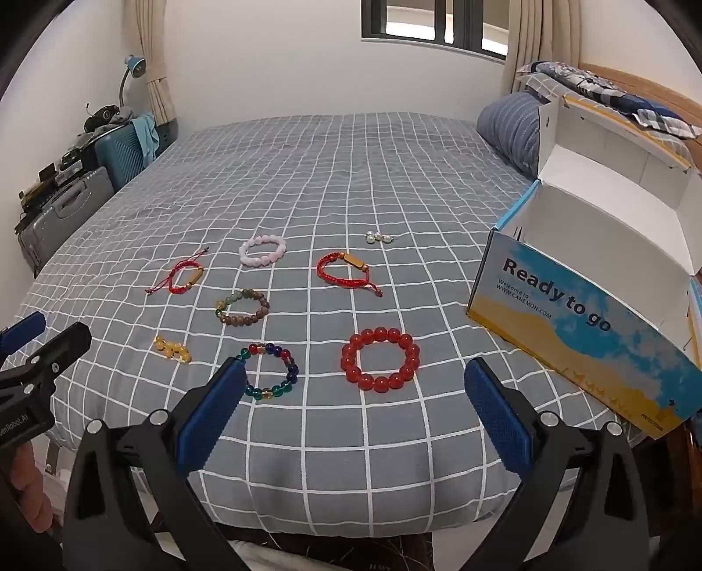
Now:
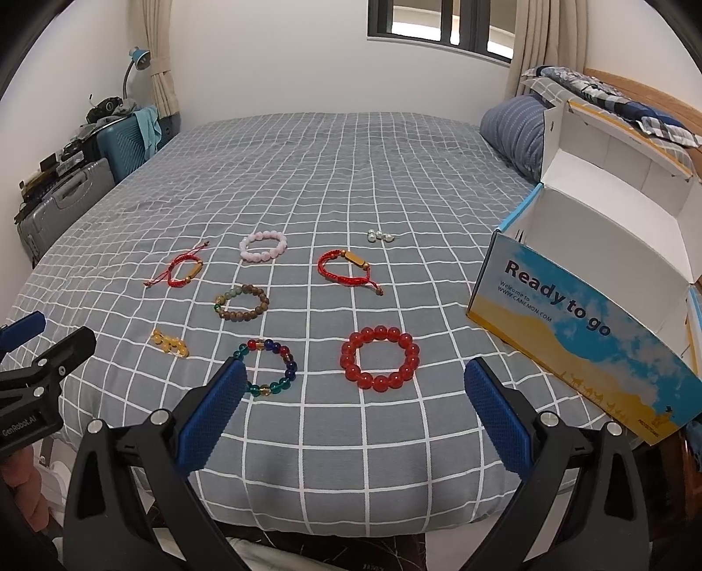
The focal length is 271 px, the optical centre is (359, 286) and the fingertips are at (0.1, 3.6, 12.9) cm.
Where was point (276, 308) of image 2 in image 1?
[276, 312]
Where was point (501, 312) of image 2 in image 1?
[501, 309]
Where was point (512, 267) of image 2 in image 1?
[510, 264]
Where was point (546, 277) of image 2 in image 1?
[545, 274]
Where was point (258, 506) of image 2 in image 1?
[262, 508]
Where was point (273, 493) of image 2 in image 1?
[276, 495]
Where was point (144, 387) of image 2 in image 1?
[148, 393]
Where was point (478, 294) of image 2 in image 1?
[477, 292]
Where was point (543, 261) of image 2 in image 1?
[541, 258]
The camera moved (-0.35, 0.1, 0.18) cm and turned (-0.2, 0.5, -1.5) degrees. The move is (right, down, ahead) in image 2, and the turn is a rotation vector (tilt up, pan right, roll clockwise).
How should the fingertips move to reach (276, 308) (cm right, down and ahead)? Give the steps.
Same point in image 1: (276, 312)
Lens distortion: small
Corrected for the turn = (276, 312) rotated by (0.2, -0.5, 1.5) degrees = (273, 309)
Parallax in x = 273 - 276 = -3 px, too small to triangulate
Estimated depth ≈ 28.9 cm
Right of the camera ≈ -9.2 cm
Down from the camera ≈ 2.5 cm
From the fingertips = (right, down, depth) - fingertips = (-9.2, 2.5, 28.9) - (0.1, 3.6, 12.9) = (-9.3, -1.1, 16.0) cm
Would closing now pinch that exact spot? no
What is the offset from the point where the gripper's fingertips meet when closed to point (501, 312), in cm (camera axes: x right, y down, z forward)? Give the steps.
Same point in image 1: (501, 309)
Lens distortion: too large to triangulate
Estimated depth ≈ 25.6 cm
Right of the camera ≈ 15.0 cm
Down from the camera ≈ 2.7 cm
From the fingertips = (right, down, depth) - fingertips = (15.0, 2.7, 25.6) - (0.1, 3.6, 12.9) = (14.9, -0.9, 12.7) cm
Would closing now pinch that exact spot? no
